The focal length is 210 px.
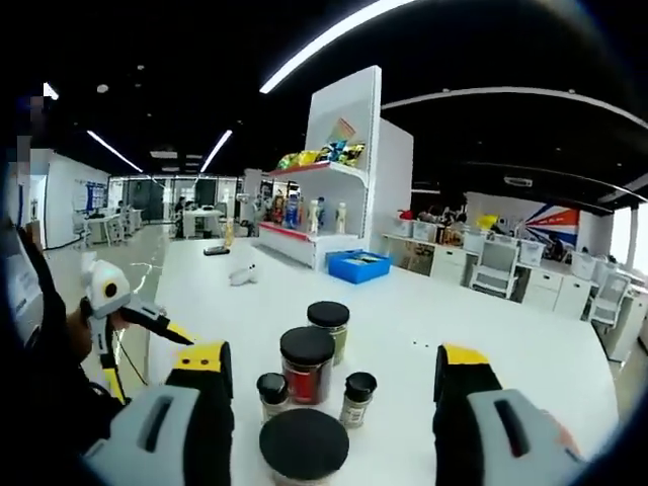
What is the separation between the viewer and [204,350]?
0.07 meters

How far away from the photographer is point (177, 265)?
85.6 centimetres

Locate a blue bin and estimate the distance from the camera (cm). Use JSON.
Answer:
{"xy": [359, 265], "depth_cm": 89.2}

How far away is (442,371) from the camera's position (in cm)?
7.8

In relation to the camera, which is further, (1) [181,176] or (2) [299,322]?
(1) [181,176]

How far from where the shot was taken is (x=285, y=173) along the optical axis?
130.1 centimetres

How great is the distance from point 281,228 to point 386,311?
0.81 meters

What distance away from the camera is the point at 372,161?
1.18 m

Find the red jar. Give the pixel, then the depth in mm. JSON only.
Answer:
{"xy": [307, 362], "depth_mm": 263}

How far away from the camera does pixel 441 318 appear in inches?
24.06

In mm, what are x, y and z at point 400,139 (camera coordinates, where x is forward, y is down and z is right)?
(3139, -1743, 1092)

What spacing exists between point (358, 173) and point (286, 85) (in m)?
2.45

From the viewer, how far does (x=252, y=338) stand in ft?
1.51

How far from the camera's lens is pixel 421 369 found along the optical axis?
15.10 inches

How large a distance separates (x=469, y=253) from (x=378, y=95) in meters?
1.79

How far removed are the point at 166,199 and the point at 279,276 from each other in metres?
7.06

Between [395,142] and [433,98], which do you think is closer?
[433,98]

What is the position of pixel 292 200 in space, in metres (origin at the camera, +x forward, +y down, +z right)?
(1.239, -0.255, -0.254)

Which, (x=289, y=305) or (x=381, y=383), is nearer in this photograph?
(x=381, y=383)

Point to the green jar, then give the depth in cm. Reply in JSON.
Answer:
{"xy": [329, 326], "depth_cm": 37.1}
